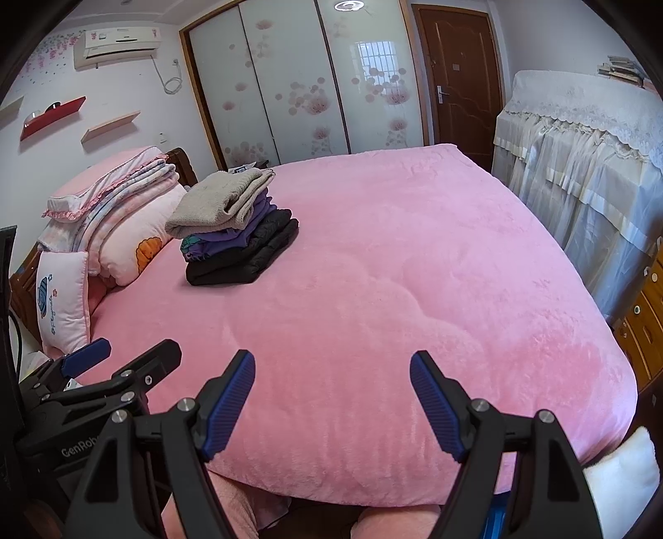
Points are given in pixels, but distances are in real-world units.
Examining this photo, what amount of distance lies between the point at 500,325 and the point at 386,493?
0.33m

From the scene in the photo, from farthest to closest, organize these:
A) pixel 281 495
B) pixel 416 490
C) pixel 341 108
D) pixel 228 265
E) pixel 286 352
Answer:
pixel 341 108
pixel 228 265
pixel 286 352
pixel 281 495
pixel 416 490

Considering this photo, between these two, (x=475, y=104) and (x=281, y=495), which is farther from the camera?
(x=475, y=104)

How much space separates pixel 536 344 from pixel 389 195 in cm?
69.3

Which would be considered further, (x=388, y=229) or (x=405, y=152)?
(x=405, y=152)

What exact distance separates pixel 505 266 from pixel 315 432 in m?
0.50

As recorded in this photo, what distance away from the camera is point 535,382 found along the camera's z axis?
0.28 meters

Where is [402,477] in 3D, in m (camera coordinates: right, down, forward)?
(0.090, 0.249, 0.252)

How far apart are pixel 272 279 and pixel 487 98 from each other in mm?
3007

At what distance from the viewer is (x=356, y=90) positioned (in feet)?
5.50

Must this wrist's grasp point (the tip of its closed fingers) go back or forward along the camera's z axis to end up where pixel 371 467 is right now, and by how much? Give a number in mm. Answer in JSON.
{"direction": "forward", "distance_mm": 138}

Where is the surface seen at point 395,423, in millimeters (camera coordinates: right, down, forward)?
(84, 185, 301)

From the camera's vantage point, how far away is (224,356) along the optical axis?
444 millimetres

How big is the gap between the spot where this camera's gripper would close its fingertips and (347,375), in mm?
267

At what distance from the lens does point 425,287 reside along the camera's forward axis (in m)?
0.48

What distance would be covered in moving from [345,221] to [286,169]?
98.1cm

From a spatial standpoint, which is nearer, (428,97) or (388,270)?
(388,270)

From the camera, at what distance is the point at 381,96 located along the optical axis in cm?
168.0

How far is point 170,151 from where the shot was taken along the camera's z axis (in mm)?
1523

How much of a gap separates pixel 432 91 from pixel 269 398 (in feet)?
9.71

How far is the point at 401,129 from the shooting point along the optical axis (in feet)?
6.09

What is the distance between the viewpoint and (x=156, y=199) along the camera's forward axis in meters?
0.91

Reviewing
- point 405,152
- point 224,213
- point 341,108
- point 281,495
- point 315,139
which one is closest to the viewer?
point 281,495

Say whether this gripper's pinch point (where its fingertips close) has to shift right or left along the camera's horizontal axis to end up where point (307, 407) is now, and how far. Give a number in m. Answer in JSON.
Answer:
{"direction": "left", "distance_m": 0.040}

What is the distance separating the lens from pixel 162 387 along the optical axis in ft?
1.35

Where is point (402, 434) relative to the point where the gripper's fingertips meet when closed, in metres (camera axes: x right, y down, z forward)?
(0.090, 0.160, 0.157)

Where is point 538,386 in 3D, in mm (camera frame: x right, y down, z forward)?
(314, 154, 272)
